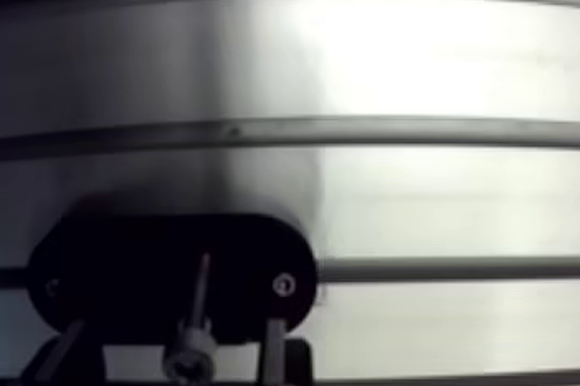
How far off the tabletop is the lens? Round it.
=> 20 centimeters
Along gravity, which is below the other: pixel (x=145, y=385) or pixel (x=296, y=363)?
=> pixel (x=145, y=385)
